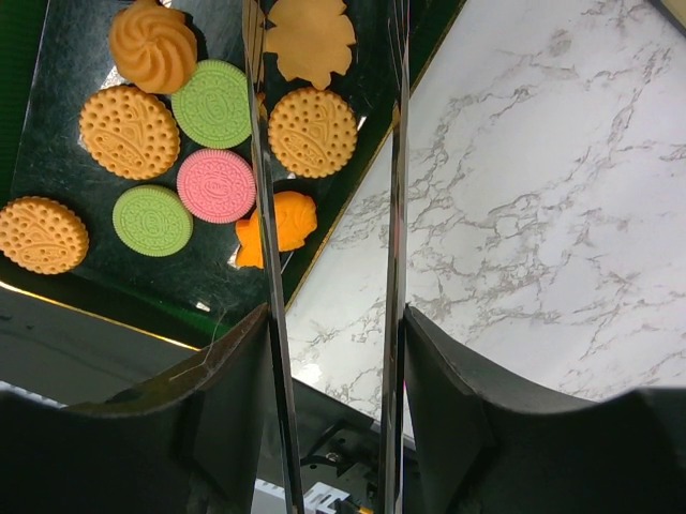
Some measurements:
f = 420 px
(1) Can you confirm the jaws are lined up with the orange fish to within 3 cm?
Solution: No
(2) Give the distance from the end effector fingertips to the orange flower-shaped cookie at pixel x=313, y=34.
Solution: 14.2 cm
(3) By how much should the gripper move forward to bring its tips level with the orange fish?
Solution: 9.4 cm
